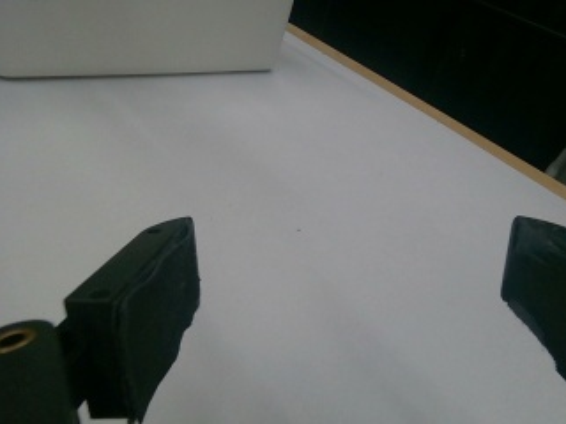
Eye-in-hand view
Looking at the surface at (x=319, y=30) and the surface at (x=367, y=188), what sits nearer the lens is the surface at (x=367, y=188).
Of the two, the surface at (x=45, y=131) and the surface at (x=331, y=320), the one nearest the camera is the surface at (x=331, y=320).
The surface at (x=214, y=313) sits 0.186 m from the camera.
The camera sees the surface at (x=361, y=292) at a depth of 0.214 m.
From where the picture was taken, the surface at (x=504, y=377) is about 0.189 m away.
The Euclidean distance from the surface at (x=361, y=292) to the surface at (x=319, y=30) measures 1.637 m.
